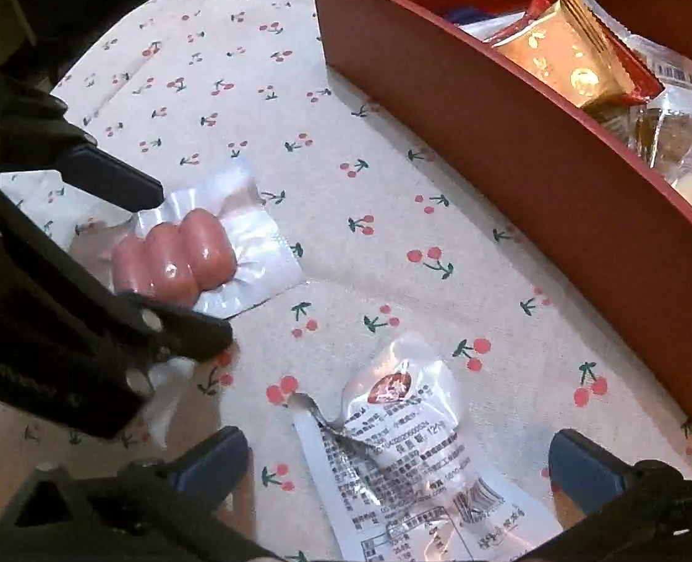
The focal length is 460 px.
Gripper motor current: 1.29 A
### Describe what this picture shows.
Black robotic grippers are positioned around packaged snacks on a patterned tablecloth, next to a red box holding more wrapped items.

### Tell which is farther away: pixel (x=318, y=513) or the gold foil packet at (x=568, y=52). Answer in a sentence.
The gold foil packet at (x=568, y=52), it's more distant.

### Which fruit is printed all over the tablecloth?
Red cherries

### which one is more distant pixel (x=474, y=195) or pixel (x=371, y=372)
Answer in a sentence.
The more distant is pixel (x=474, y=195).

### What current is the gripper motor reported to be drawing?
The gripper motor is drawing 1.29 A.

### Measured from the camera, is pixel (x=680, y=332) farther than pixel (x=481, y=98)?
no

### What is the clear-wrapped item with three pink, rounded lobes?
It looks like a pack of small sausages sealed in plastic.

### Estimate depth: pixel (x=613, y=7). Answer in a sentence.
It's about 9.1 inches away.

